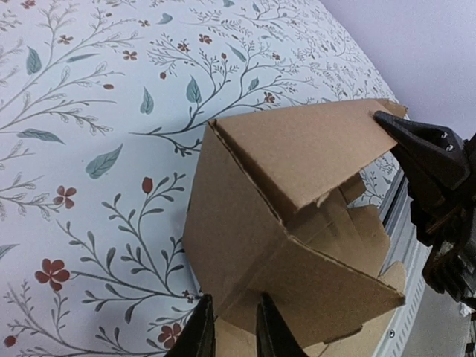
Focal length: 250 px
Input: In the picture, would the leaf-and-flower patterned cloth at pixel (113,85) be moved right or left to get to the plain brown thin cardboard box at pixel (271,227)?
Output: right
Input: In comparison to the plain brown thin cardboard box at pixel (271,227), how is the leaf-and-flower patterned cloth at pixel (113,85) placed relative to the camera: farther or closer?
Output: farther
